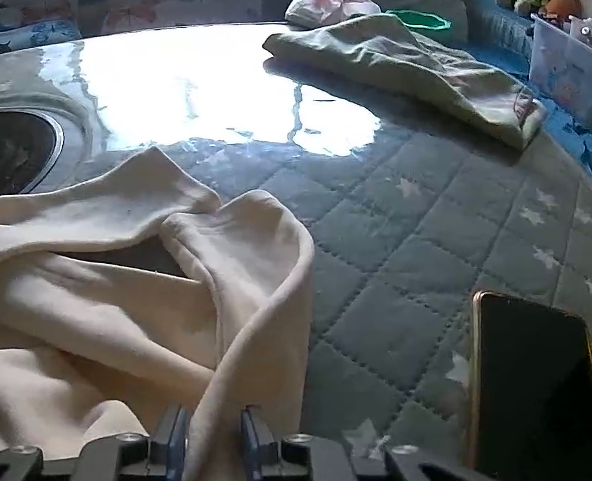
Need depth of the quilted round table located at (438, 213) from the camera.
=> about 0.333 metres
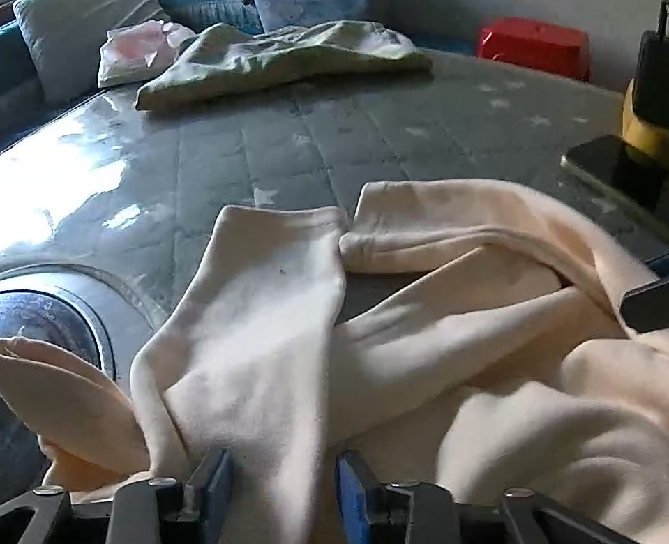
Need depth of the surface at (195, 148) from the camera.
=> about 0.429 metres
